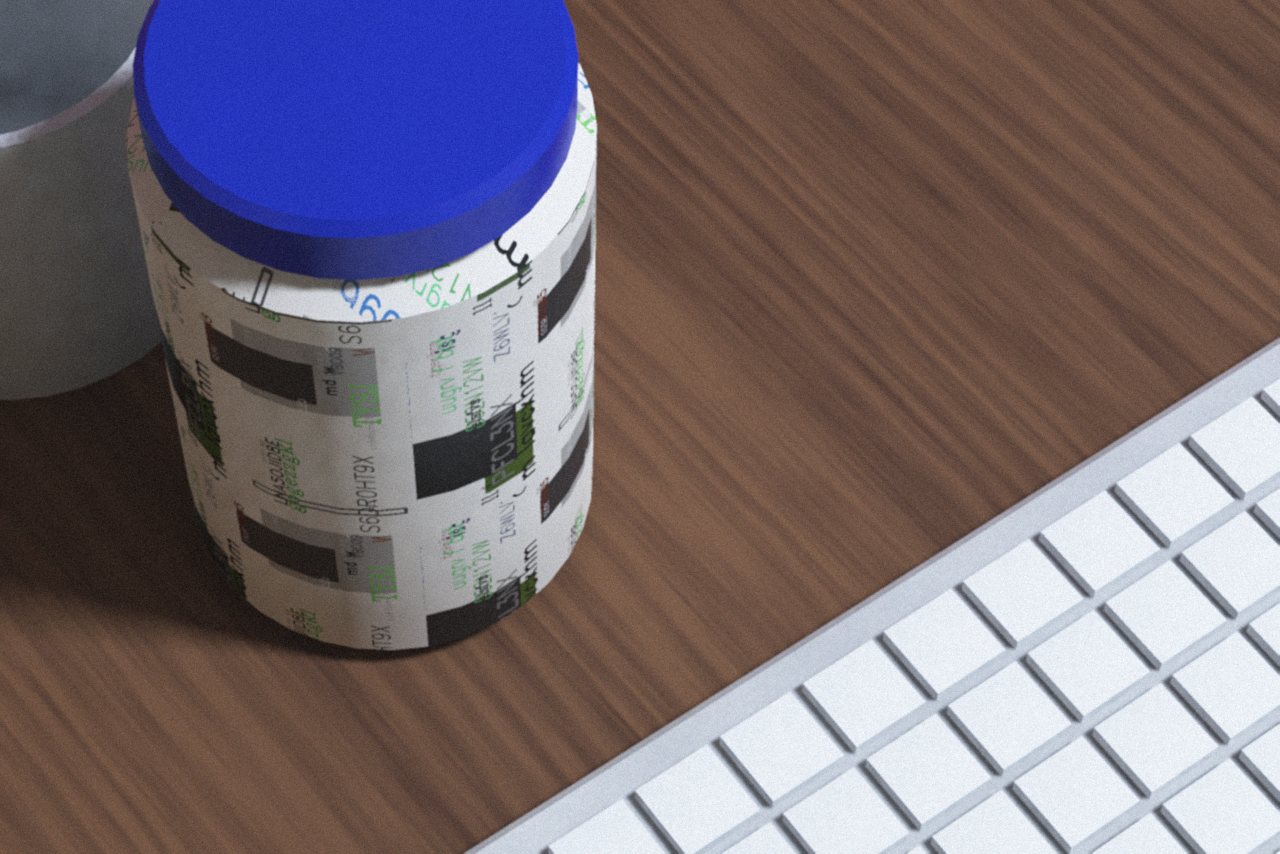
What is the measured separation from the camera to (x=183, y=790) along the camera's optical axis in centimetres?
56.6

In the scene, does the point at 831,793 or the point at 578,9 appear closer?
the point at 831,793

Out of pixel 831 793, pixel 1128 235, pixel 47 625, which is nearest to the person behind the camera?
pixel 831 793

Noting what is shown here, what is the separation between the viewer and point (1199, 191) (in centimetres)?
64.9

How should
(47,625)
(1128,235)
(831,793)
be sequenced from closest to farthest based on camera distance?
(831,793)
(47,625)
(1128,235)

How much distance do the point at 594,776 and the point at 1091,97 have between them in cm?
20.3

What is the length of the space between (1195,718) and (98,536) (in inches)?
8.39

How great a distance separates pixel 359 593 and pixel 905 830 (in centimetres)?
10.8

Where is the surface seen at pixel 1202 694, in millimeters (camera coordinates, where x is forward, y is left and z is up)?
(562, -104, -49)

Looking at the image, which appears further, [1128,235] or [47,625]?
[1128,235]

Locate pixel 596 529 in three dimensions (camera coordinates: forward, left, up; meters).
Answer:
(0.599, 0.009, -0.020)

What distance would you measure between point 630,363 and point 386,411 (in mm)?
119

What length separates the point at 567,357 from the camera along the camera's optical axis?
20.94 inches

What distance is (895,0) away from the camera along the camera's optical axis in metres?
0.677

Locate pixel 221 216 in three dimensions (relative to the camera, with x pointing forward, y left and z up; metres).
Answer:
(0.480, 0.066, 0.033)

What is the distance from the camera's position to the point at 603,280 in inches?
24.91

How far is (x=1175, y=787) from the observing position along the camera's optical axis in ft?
1.821

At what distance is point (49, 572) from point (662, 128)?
164 millimetres

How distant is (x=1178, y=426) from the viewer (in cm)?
59.9

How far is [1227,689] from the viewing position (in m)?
0.563

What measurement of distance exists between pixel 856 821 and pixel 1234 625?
0.278 ft

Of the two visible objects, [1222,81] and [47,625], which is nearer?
[47,625]

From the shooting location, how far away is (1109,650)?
567 millimetres
